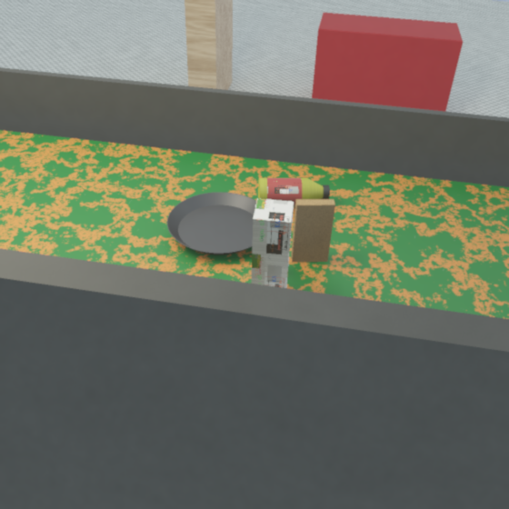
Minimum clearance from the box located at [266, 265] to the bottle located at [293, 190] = 21.7 cm
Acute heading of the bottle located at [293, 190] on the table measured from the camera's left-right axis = 2 degrees
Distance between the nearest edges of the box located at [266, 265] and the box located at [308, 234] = 6.6 cm
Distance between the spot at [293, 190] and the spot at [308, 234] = 16.8 cm
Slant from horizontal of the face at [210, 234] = 0 degrees
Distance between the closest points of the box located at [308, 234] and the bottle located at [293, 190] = 14.3 cm
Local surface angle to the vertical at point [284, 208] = 90 degrees
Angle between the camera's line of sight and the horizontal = 39 degrees
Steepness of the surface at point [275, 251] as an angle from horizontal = 90 degrees
